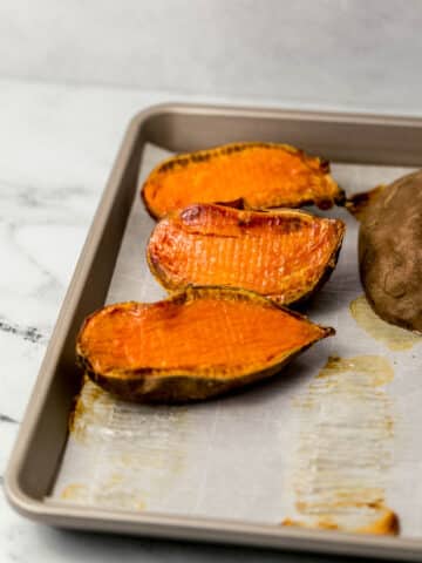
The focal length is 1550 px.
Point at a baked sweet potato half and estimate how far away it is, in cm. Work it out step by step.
Location: (191, 344)
Edge pixels: (79, 355), (332, 330)
Apparent size = sqrt((332 - 79)^2 + (355 - 330)^2) = 254 px
True size ≈ 13.5 cm
Distance from the camera = focal length * true size / apparent size = 1550 * 13.5 / 254 = 82.4 cm
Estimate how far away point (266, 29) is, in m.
1.081
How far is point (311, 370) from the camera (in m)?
0.846
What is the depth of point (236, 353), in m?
0.817
